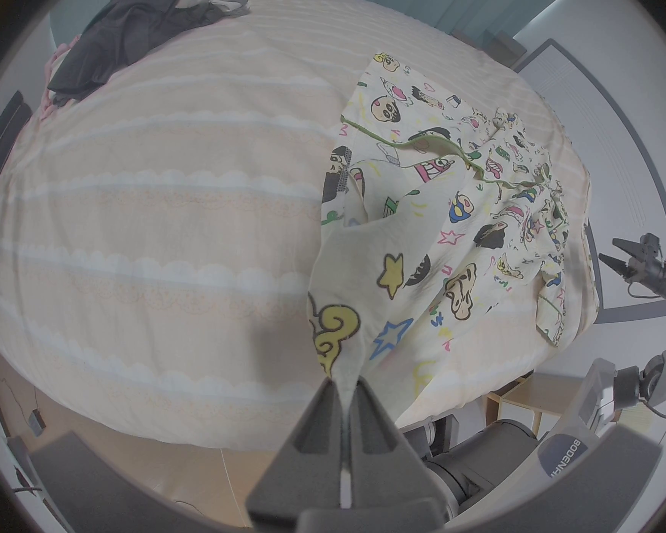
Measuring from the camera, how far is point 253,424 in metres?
0.112

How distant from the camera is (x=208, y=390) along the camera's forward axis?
109 millimetres

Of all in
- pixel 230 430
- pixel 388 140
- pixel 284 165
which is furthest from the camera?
pixel 388 140

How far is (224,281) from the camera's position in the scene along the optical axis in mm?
126

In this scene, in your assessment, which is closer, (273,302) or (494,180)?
(273,302)

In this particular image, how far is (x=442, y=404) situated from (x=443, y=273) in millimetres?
139

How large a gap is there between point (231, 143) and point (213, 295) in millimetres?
131

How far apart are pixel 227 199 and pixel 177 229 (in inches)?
1.71

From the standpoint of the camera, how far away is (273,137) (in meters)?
0.158

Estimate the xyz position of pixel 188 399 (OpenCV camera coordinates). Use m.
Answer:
(-0.104, 0.093, 0.104)

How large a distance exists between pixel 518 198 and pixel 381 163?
9.22 inches

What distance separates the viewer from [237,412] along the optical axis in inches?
4.35

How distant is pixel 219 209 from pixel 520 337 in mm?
370

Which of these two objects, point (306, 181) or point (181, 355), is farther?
point (306, 181)

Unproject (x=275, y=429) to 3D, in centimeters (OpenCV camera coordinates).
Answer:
(-4.3, 11.9, 11.5)

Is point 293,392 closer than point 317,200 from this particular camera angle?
Yes

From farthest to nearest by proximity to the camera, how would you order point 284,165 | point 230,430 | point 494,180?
point 494,180
point 284,165
point 230,430

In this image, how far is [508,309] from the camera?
18.8cm

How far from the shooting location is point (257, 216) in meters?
0.140

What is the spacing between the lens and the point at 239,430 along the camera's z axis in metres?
0.109

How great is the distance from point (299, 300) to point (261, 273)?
0.033m

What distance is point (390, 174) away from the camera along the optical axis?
157 mm

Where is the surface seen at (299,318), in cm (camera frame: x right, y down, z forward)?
(-2.3, 3.6, 13.4)
